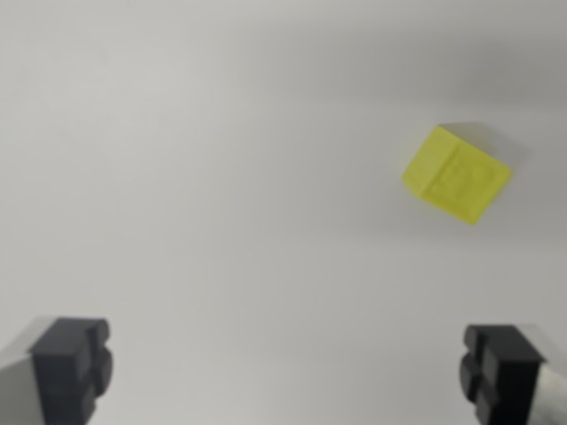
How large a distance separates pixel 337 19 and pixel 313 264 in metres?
0.217

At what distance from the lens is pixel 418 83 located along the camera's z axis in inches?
14.73

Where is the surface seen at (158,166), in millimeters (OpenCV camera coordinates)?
(-117, -42, 398)

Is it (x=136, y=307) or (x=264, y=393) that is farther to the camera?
(x=264, y=393)

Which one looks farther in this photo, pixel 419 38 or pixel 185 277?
pixel 185 277

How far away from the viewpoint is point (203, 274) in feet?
1.427

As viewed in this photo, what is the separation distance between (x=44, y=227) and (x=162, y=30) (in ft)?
0.687

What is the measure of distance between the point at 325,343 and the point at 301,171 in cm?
18.4

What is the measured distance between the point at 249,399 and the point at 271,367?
4.9 cm

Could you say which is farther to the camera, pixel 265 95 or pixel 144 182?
pixel 144 182

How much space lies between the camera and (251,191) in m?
0.407

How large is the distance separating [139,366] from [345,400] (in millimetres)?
221

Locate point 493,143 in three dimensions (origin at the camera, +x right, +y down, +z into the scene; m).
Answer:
(0.176, -0.061, 0.392)

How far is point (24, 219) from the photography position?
0.412 meters

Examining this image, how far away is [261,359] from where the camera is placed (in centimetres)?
47.0

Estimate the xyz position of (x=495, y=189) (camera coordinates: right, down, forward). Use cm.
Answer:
(15.8, -1.9, 34.8)

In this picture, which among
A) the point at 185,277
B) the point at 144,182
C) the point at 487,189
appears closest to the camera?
the point at 487,189

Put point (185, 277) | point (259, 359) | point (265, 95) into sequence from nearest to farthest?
point (265, 95) < point (185, 277) < point (259, 359)

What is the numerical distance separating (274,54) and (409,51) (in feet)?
0.361

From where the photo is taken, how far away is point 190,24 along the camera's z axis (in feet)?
1.177

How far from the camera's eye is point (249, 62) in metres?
0.369

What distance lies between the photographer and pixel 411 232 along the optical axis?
0.421 m

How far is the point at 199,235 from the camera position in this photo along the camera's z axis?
0.421 m
